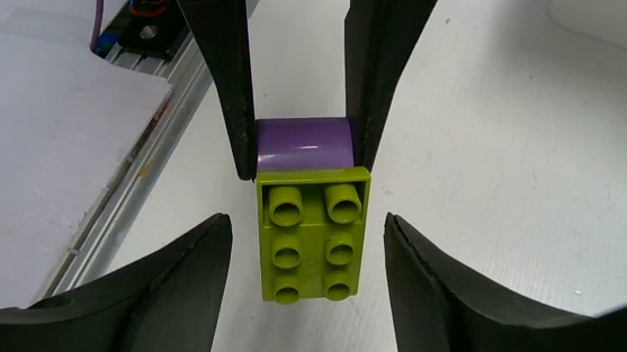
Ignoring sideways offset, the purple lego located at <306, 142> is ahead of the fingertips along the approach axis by 0.016 m.
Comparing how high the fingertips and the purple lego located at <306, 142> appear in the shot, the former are lower.
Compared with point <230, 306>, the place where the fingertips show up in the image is higher.
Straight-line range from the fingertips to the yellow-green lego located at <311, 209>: 0.023 m.
